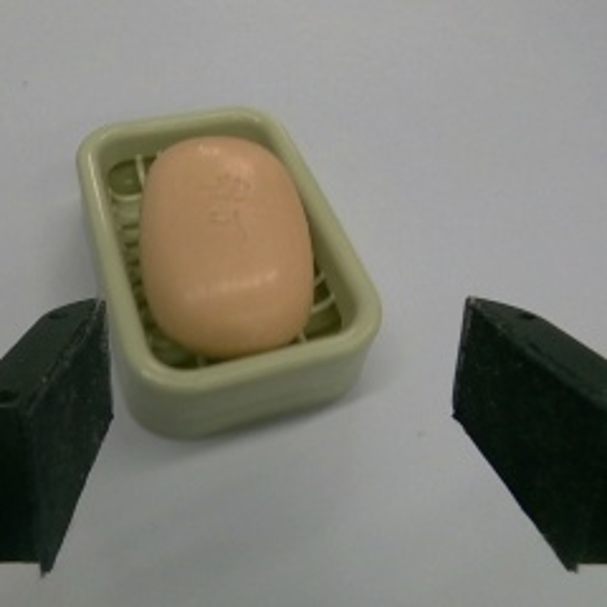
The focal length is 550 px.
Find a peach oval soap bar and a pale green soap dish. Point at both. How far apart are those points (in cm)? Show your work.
Peach oval soap bar: pixel (226, 244), depth: about 17.2 cm
Pale green soap dish: pixel (259, 383), depth: about 16.3 cm
Difference across the image: about 4.3 cm
Depth difference = 17.2 - 16.3 = 0.9 cm
Straight-line distance = sqrt(difference across the image^2 + depth difference^2) = sqrt(4.3^2 + 0.9^2) = 4.4 cm
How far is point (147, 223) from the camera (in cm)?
18.3
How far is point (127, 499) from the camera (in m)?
0.17
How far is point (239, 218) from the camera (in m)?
0.18
